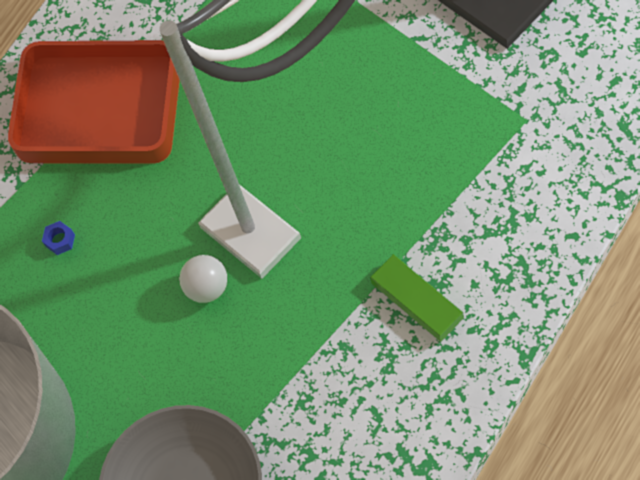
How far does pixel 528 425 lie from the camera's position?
2.018m

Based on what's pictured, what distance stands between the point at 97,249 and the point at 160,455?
0.704ft

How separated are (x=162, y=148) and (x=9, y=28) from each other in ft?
3.062

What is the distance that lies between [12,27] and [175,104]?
894mm

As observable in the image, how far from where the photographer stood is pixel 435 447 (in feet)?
4.526

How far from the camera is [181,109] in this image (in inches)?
60.84

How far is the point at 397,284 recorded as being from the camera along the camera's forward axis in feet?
4.676

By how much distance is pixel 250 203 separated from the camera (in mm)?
1478

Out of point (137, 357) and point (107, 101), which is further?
point (107, 101)

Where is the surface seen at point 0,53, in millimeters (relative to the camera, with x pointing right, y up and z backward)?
(-467, 273, -2344)

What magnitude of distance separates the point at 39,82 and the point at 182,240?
0.758ft

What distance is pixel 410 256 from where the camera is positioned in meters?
1.455

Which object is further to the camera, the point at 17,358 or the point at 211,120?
the point at 17,358

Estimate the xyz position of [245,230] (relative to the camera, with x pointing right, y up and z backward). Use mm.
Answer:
(-68, 9, -1460)

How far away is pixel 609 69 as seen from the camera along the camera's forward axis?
4.943 ft

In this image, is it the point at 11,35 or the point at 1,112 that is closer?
the point at 1,112

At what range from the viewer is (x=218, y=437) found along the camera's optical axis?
4.562 ft
